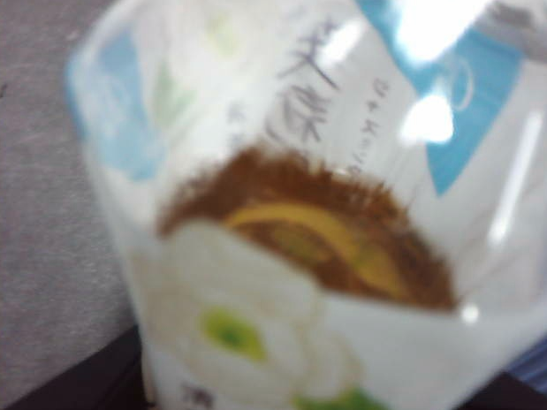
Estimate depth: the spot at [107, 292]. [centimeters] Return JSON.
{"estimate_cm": 21.9}
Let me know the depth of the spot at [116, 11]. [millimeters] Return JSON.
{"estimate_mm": 245}
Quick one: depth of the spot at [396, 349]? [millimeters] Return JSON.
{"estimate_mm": 92}
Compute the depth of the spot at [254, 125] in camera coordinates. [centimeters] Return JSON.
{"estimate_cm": 22.3}
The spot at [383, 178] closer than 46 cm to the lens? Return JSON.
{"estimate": true}
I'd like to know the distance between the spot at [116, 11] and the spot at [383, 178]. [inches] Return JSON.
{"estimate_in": 7.4}
